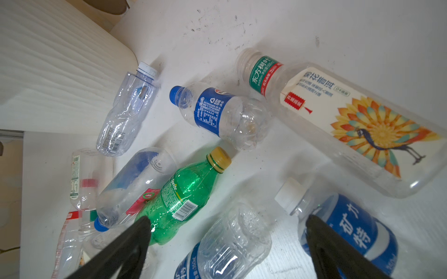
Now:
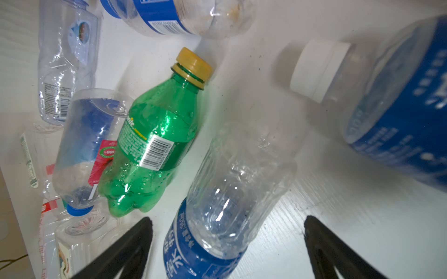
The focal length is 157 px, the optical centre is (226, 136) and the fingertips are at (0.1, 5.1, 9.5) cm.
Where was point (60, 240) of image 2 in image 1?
[85, 249]
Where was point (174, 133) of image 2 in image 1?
[199, 200]
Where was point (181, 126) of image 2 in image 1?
[204, 195]
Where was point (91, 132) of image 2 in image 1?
[140, 179]
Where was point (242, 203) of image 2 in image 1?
[235, 264]
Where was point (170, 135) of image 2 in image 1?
[196, 201]
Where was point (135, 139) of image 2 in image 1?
[175, 199]
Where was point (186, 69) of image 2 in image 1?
[214, 161]
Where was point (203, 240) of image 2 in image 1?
out of view
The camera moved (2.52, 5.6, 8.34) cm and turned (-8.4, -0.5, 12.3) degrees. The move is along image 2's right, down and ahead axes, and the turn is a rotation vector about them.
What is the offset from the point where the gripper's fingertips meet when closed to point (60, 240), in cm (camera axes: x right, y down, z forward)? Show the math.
Match in image 1: (85, 249)
Lens distortion: small
Without the rotation = (85, 249) rotated by (8.4, 0.5, -12.3) degrees = (123, 240)
Parallax in x = 123 - 60 = 63 px
Pixels from centre = 123 - 226 = -103 px
Depth = (focal length * move right - pixels from centre * move ahead) / parallax = (157 * 2.52 - (-103) * 8.34) / 63 = (395.64 - (-859.02)) / 63 = 1254.66 / 63 = 19.9 cm
Right of the camera ~ -21.2 cm
Down from the camera ~ 12.3 cm
Offset = (right, down, depth) - fingertips = (-21.2, 12.3, 19.9) - (0.1, 5.1, 9.5) = (-21.3, 7.2, 10.4) cm
Between the fingers? no
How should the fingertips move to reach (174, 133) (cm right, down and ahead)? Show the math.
Match in image 1: (199, 200)
Lens distortion: small, but non-square pixels can throw off triangulation
Estimated depth ~ 13.5 cm
Right of the camera = (x - centre x) * depth / focal length = (174 - 226) * 13.5 / 157 = -4.5 cm
Down from the camera = (y - centre y) * depth / focal length = (133 - 136) * 13.5 / 157 = -0.3 cm
Offset = (right, down, depth) - fingertips = (-4.5, -0.3, 13.5) - (0.1, 5.1, 9.5) = (-4.6, -5.4, 4.0) cm
Between the fingers? no
